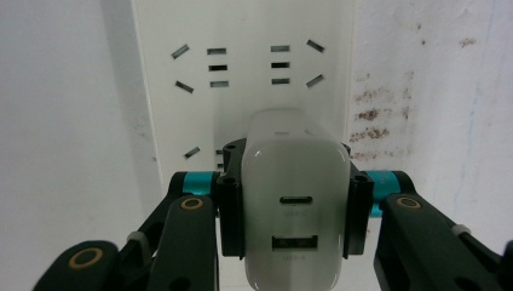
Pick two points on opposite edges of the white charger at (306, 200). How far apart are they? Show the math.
Physical span ≈ 3.0 cm
Edge pixels: (243, 200), (346, 200)
Span in pixels = 346 - 243 = 103 px
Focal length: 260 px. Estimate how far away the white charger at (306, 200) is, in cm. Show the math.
Depth = focal length · physical span / span in pixels = 260 · 3.0 / 103 = 7.6 cm
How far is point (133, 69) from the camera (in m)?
0.131
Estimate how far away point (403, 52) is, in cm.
13.5
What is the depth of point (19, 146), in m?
0.141
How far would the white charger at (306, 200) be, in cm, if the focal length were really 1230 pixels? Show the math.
Depth = focal length · physical span / span in pixels = 1230 · 3.0 / 103 = 35.8 cm
